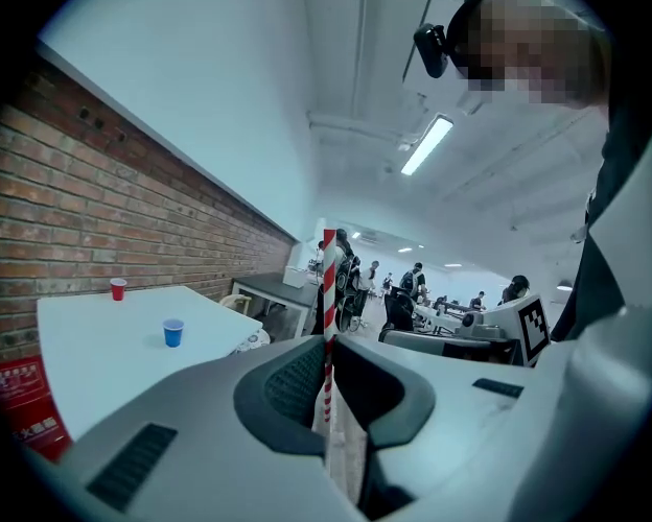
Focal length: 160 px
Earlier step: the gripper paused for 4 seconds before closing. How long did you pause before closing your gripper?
4 seconds

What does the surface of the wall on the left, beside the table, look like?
It is covered in reddish-brown bricks with visible mortar lines.

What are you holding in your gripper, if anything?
A red-and-white striped straw is between my gripper's jaws.

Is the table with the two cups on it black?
No, that table is white.

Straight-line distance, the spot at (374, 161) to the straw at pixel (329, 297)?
Taking depth into account, the spot at (374, 161) and the straw at pixel (329, 297) are 3.24 m apart.

